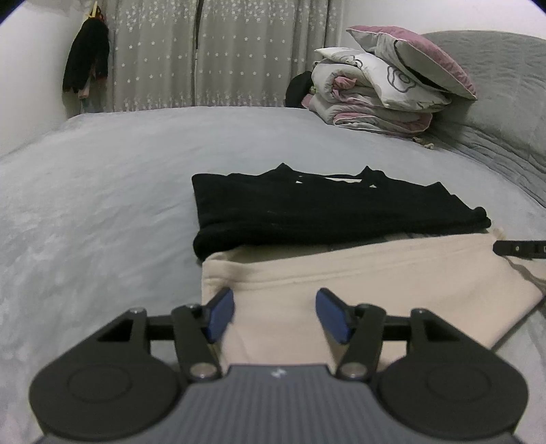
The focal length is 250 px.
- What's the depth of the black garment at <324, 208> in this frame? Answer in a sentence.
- I'd say 10.8 in.
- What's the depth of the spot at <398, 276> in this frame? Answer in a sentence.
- That's 7.6 in.
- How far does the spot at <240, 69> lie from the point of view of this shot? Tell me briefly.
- Around 82.9 in.
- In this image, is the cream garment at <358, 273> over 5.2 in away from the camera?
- Yes
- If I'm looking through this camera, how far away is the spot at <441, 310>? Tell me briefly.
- 6.4 in.
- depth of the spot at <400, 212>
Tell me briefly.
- Somewhere near 11.1 in.
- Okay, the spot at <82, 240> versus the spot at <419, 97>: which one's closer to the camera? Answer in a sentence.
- The spot at <82, 240> sits closer.
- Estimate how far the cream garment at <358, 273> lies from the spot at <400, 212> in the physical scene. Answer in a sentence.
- I get 5.3 in.
